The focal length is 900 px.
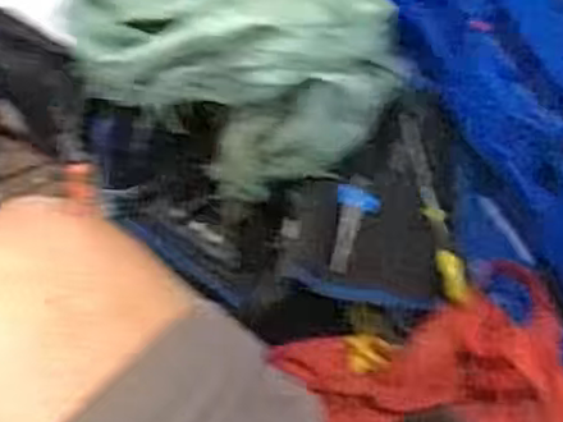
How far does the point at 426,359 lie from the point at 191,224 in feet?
0.832

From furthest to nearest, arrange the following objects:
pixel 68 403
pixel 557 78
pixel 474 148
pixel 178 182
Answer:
1. pixel 178 182
2. pixel 474 148
3. pixel 557 78
4. pixel 68 403

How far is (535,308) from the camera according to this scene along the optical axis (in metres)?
0.714

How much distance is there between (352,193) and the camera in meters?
0.778

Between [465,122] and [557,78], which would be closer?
[557,78]

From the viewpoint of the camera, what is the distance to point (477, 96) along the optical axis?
2.407ft

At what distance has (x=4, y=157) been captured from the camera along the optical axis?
1014mm

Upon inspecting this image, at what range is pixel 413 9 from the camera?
0.766m

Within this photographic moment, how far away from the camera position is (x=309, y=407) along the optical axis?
1.519 feet

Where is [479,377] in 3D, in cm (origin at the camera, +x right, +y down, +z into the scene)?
(15.2, 12.8, 69.8)

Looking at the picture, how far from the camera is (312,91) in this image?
724 millimetres

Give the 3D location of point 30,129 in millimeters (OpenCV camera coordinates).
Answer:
(-268, -87, 957)

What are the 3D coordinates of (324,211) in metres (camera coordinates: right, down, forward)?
(0.037, 0.000, 0.770)

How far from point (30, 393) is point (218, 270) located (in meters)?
0.394

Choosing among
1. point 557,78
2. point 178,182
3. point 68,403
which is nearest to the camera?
point 68,403

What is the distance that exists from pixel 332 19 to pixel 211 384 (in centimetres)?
34.9

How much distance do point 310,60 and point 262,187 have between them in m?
0.122

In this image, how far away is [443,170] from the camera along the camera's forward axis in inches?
30.41

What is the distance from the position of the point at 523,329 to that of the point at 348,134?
0.691 ft

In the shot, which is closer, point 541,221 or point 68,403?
point 68,403

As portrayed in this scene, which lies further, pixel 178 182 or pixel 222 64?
pixel 178 182

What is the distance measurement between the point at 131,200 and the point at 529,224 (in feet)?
1.094

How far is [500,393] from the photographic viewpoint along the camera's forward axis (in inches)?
26.96
